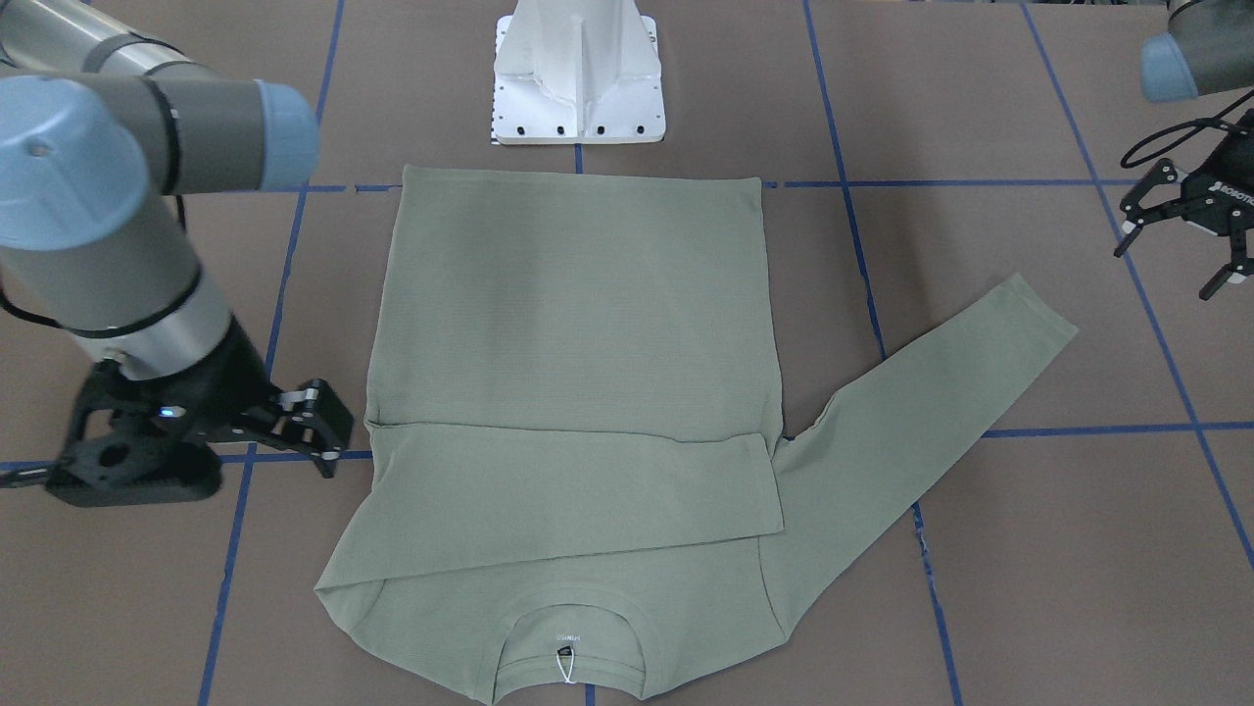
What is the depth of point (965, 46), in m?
1.157
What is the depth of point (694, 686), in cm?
72.7
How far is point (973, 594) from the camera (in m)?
0.780
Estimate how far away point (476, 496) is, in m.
0.799
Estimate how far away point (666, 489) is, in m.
0.809
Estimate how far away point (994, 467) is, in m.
0.846
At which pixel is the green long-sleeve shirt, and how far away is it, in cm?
(588, 486), 80.8 cm
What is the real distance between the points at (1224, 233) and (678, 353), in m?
0.585
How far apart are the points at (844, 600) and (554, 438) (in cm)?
38.4
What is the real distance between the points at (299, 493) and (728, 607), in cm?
51.4
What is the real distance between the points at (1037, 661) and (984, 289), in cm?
48.2
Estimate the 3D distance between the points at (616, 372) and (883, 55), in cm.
73.8
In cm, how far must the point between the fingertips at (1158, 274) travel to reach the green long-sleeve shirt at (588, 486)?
67.4
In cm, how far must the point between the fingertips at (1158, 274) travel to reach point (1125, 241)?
5.1
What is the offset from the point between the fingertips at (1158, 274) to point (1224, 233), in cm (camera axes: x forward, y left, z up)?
-5.4, -2.4, 3.4
